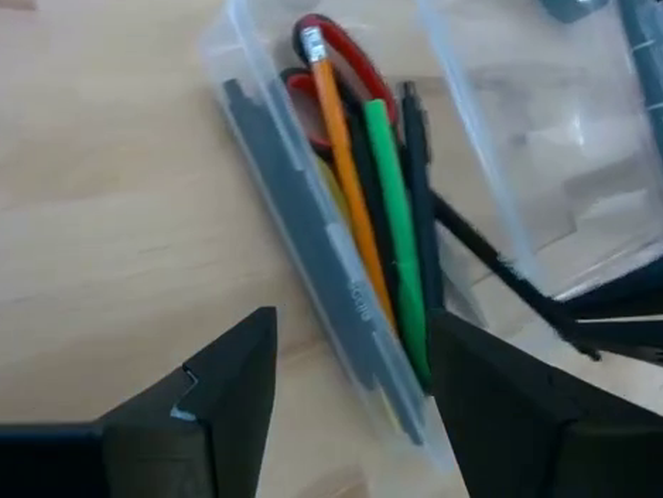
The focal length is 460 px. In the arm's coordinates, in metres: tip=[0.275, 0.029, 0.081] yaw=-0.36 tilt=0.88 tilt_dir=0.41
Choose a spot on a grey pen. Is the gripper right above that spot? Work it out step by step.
Grey pen: pixel (293, 201)
Spot straight below the gripper: (194, 336)
Error right in the image ~ 0.033 m
Error up in the image ~ 0.056 m
Image right, in the arm's axes = (cos(yaw), sin(yaw)) = (cos(-0.36), sin(-0.36)) = (0.936, -0.352)
Image up, in the arm's axes = (-sin(yaw), cos(yaw)) = (0.352, 0.936)
Move = error right * image right + error up * image up = 0.033 * (0.936, -0.352) + 0.056 * (0.352, 0.936) = (0.051, 0.041) m
New position = tip + move = (0.275, 0.029) + (0.051, 0.041) = (0.326, 0.070) m
Length of the move = sqrt(0.051**2 + 0.041**2) = 0.065 m
Lined up (within 0.02 m)? 0.065 >= 0.02, so no
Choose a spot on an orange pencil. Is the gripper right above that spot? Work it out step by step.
Orange pencil: pixel (342, 173)
Spot straight below the gripper: (194, 336)
Error right in the image ~ 0.055 m
Error up in the image ~ 0.072 m
Image right, in the arm's axes = (cos(yaw), sin(yaw)) = (cos(-0.36), sin(-0.36)) = (0.936, -0.352)
Image up, in the arm's axes = (-sin(yaw), cos(yaw)) = (0.352, 0.936)
Move = error right * image right + error up * image up = 0.055 * (0.936, -0.352) + 0.072 * (0.352, 0.936) = (0.077, 0.048) m
New position = tip + move = (0.275, 0.029) + (0.077, 0.048) = (0.352, 0.077) m
Length of the move = sqrt(0.077**2 + 0.048**2) = 0.091 m
Lined up (within 0.02 m)? 0.091 >= 0.02, so no
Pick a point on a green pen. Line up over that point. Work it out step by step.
Green pen: pixel (402, 232)
Spot straight below the gripper: (194, 336)
Error right in the image ~ 0.082 m
Error up in the image ~ 0.047 m
Image right, in the arm's axes = (cos(yaw), sin(yaw)) = (cos(-0.36), sin(-0.36)) = (0.936, -0.352)
Image up, in the arm's axes = (-sin(yaw), cos(yaw)) = (0.352, 0.936)
Move = error right * image right + error up * image up = 0.082 * (0.936, -0.352) + 0.047 * (0.352, 0.936) = (0.093, 0.015) m
New position = tip + move = (0.275, 0.029) + (0.093, 0.015) = (0.368, 0.044) m
Length of the move = sqrt(0.093**2 + 0.015**2) = 0.094 m
Lined up before moving (within 0.02 m)? 0.094 >= 0.02, so no
